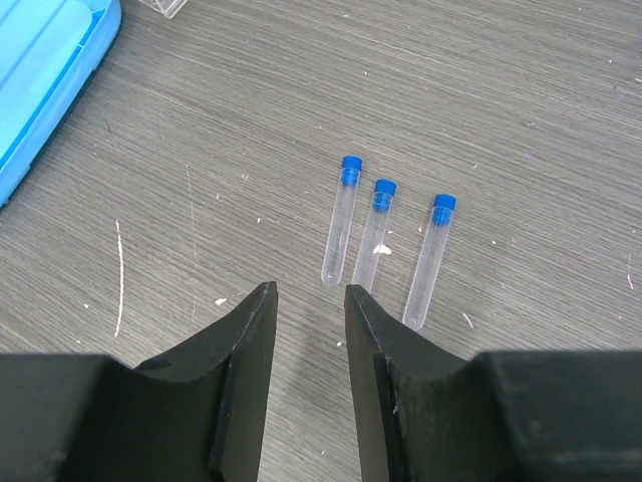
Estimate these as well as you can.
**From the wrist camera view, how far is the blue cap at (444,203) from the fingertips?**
12.8 centimetres

